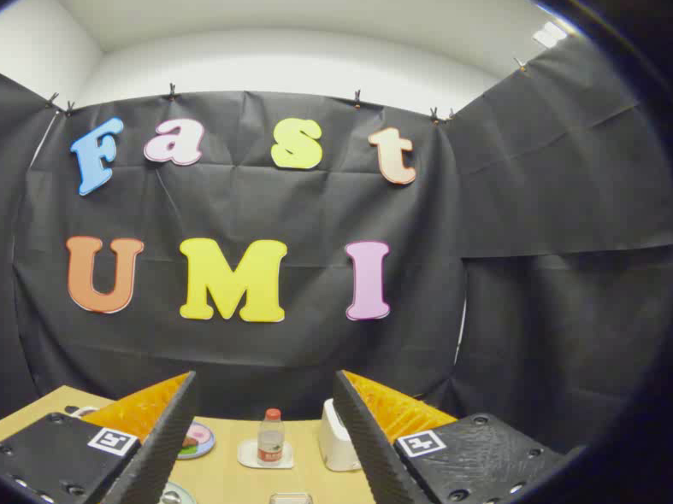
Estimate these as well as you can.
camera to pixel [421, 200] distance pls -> ~99 cm
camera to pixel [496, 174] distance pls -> ~82 cm
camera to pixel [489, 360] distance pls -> ~76 cm
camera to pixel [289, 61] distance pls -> ~100 cm
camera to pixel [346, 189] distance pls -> ~96 cm
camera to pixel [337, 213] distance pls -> ~95 cm
